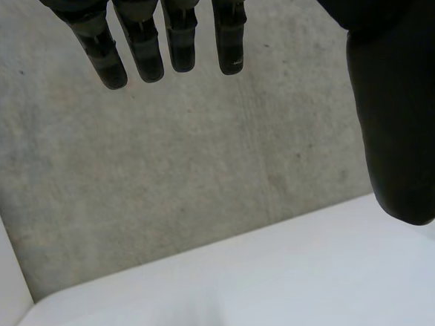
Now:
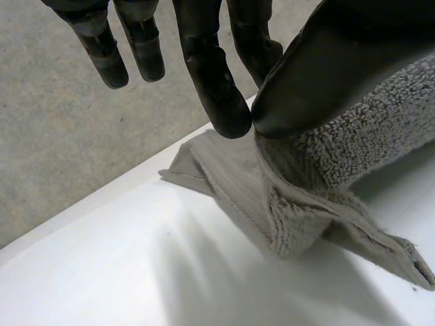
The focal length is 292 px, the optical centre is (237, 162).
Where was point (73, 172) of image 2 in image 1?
[128, 244]
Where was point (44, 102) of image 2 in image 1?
[126, 182]
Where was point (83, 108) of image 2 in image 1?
[154, 193]
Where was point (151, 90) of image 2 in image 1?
[214, 191]
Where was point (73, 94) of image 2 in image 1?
[150, 181]
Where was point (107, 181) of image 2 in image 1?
[152, 259]
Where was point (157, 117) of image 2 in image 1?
[212, 215]
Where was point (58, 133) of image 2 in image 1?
[127, 209]
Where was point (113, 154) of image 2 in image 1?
[165, 237]
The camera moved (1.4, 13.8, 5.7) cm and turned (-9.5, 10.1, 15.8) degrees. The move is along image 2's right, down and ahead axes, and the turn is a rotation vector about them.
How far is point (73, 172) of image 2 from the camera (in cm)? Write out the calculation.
Match in image 1: (128, 244)
Lens distortion: small
With the camera's turn undone = (128, 244) rotated by (9.5, -10.1, -15.8) degrees = (93, 233)
Parallax in y = 233 - 172 = 61 px
Pixels from centre = 233 - 162 = 71 px
Depth = (focal length * move down - pixels from centre * move ahead) / parallax = (292 * 13.8 - 71 * 5.7) / 61 = (4029.6 - 404.7) / 61 = 3624.9 / 61 = 59.4 cm
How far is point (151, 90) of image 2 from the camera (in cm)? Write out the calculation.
Match in image 1: (214, 191)
Lens distortion: small
With the camera's turn undone = (214, 191) rotated by (9.5, -10.1, -15.8) degrees = (164, 156)
Parallax in y = 156 - 90 = 66 px
Pixels from centre = 156 - 162 = -6 px
Depth = (focal length * move down - pixels from centre * move ahead) / parallax = (292 * 13.8 - (-6) * 5.7) / 66 = (4029.6 - (-34.2)) / 66 = 4063.8 / 66 = 61.6 cm
